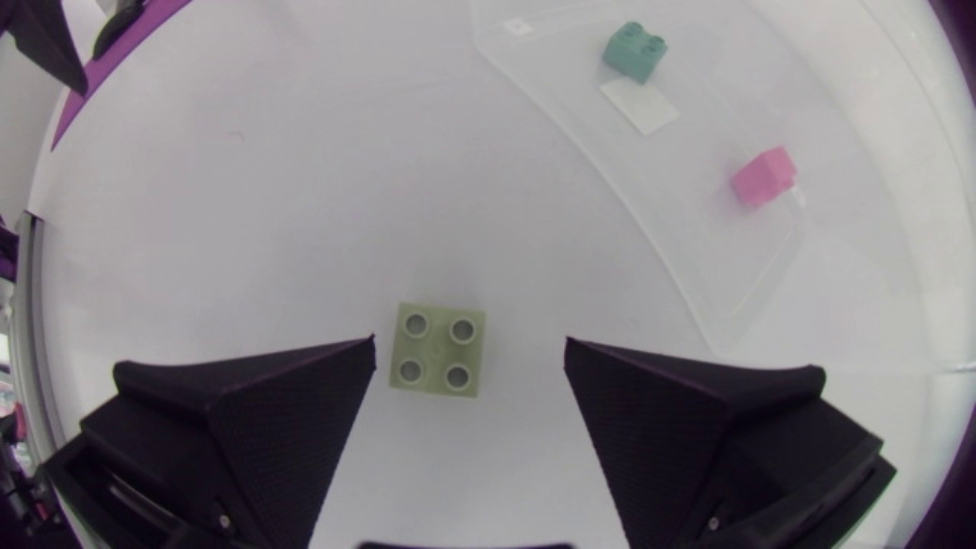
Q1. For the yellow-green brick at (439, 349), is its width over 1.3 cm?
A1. yes

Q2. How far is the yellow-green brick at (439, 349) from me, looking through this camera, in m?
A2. around 0.11 m

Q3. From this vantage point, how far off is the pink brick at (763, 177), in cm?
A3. around 13 cm

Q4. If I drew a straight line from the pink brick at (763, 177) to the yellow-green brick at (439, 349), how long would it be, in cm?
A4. around 18 cm

